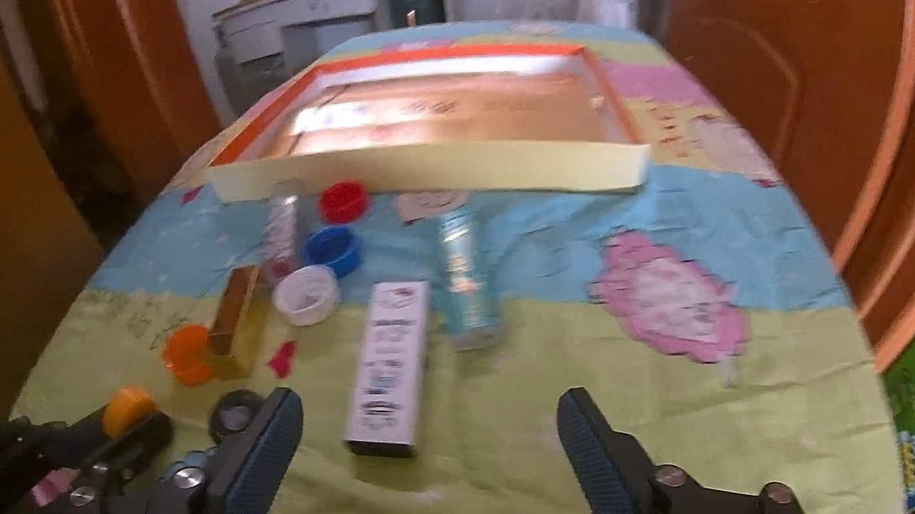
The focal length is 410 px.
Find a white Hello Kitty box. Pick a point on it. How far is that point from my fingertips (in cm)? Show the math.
Where the fingertips would meet: at (437, 397), depth: about 12.9 cm
White Hello Kitty box: at (390, 368), depth: about 15.5 cm
Forward = object depth - fingertip depth = 15.5 - 12.9 = 2.6 cm
Right of the fingertips: about -1.8 cm
Down from the fingertips: about -0.4 cm
Straight-line distance = sqrt(forward^2 + right^2 + down^2) = sqrt(2.6^2 + (-1.8)^2 + (-0.4)^2) = 3.2 cm
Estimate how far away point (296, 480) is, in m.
0.137
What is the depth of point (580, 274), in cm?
18.7
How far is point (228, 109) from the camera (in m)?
2.402
